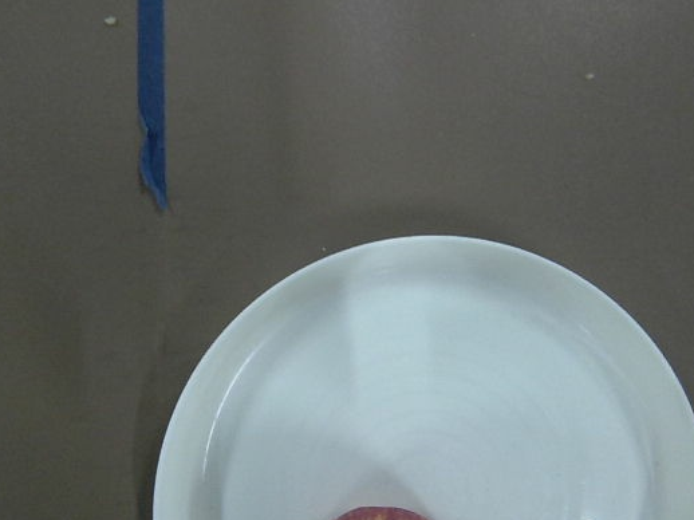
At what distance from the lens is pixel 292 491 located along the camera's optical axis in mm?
216

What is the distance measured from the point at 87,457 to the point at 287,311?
0.300 ft

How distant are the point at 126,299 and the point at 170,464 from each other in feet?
0.200

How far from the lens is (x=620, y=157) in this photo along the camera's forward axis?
23.1 centimetres

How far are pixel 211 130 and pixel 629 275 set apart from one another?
161mm

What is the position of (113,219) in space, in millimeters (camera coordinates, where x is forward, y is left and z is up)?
(224, 85, 15)

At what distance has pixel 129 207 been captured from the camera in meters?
0.224

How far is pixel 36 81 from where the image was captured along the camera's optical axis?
0.224 meters

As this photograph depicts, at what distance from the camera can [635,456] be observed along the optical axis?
0.219m

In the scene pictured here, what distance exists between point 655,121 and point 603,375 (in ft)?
0.312

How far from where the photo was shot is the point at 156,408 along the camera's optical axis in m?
0.222

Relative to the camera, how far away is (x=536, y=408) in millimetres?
220

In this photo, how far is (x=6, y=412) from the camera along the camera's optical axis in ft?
0.723

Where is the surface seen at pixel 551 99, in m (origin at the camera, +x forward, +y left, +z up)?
(0.231, -0.075, 0.059)

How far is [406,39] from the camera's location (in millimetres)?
229

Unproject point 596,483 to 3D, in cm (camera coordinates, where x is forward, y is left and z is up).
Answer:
(21.9, -8.8, -7.8)

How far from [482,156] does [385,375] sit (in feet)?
0.286

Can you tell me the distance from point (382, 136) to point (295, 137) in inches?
1.25
